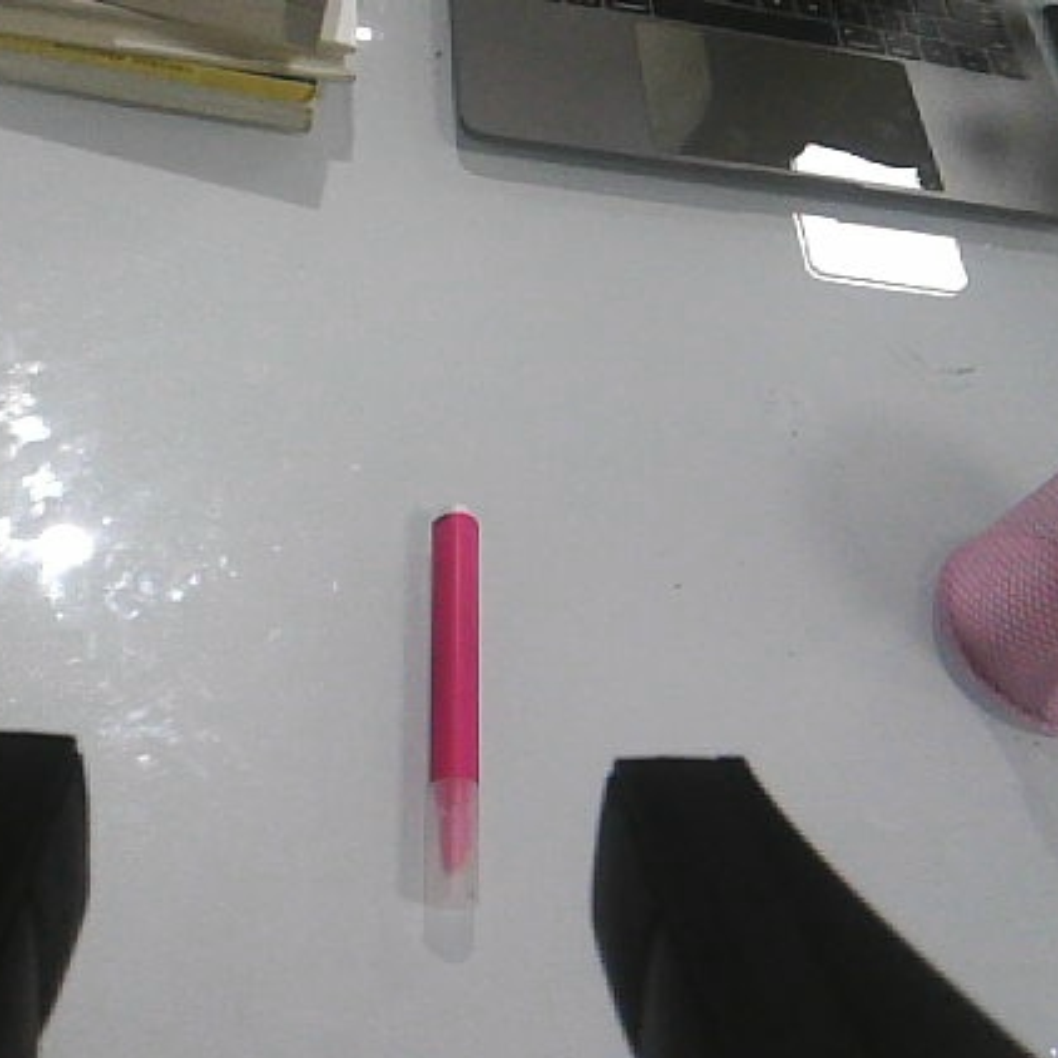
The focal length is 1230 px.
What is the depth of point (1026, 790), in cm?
41.5
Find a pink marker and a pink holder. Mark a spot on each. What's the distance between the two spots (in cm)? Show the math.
Pink marker: at (455, 532), depth ≈ 40.4 cm
Pink holder: at (1051, 600), depth ≈ 39.6 cm
Gap across the image ≈ 19.1 cm
Depth gap = 40.4 - 39.6 = 0.8 cm
Straight-line distance = √(gap across the image² + depth gap²) = √(19.1² + 0.8²) = 19.1 cm
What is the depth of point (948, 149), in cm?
56.5
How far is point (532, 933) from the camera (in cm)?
35.8
